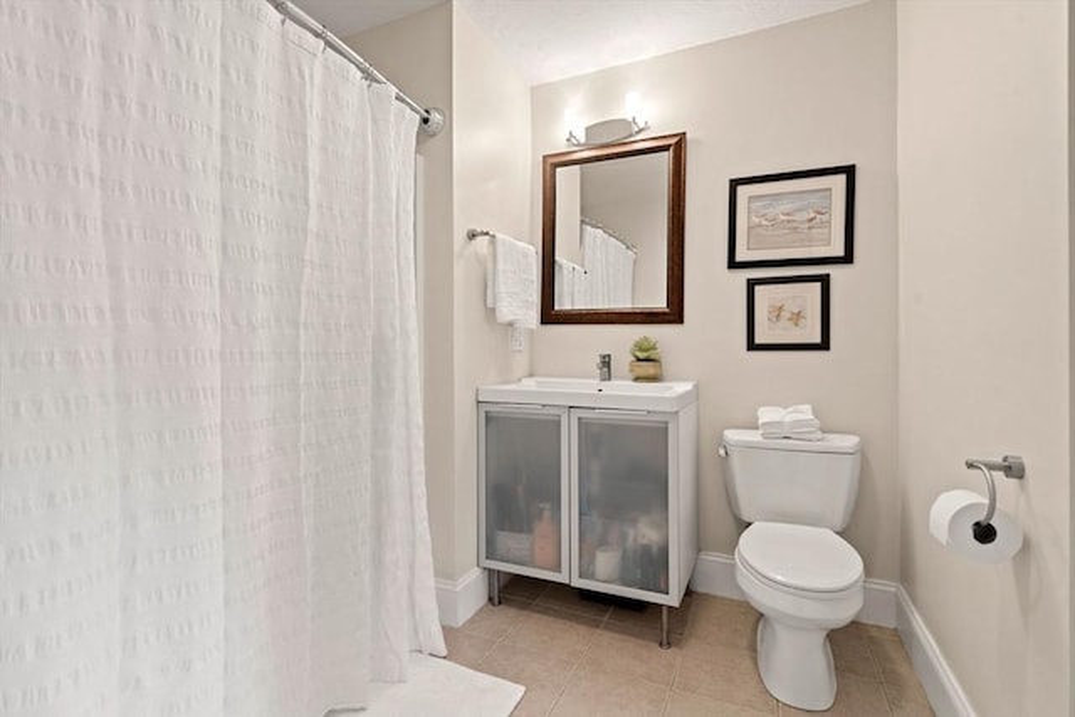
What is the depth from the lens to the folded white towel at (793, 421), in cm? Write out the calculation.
Opposite edges: (757, 422), (820, 423)
True size across the line of sight ≈ 23.8 cm
Size in pixels = √((820 - 757)² + (423 - 422)²) = 63 px
Focal length ≈ 500 px
Distance from the camera = focal length × true size / size in pixels = 500 × 23.8 / 63 = 188.9 cm
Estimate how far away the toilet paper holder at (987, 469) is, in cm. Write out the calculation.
Opposite edges: (989, 459), (989, 544)
True size across the line of sight ≈ 18.6 cm
Size in pixels = 544 - 459 = 85 px
Distance from the camera = focal length × true size / size in pixels = 500 × 18.6 / 85 = 109.4 cm
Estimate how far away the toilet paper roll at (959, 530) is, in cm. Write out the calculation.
Opposite edges: (931, 505), (1019, 551)
True size across the line of sight ≈ 22.3 cm
Size in pixels = √((1019 - 931)² + (551 - 505)²) = 99 px
Distance from the camera = focal length × true size / size in pixels = 500 × 22.3 / 99 = 112.6 cm
